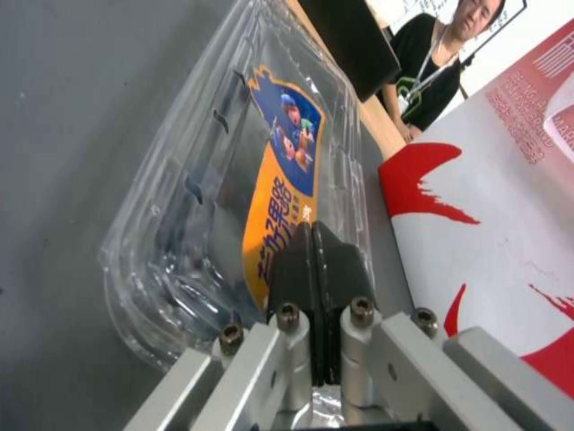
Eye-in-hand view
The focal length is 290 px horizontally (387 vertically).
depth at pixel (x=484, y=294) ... 25.6 cm
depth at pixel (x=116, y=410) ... 8.5 cm
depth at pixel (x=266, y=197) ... 14.6 cm
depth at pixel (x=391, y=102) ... 176.9 cm
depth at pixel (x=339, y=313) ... 10.1 cm
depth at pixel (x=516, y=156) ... 27.1 cm
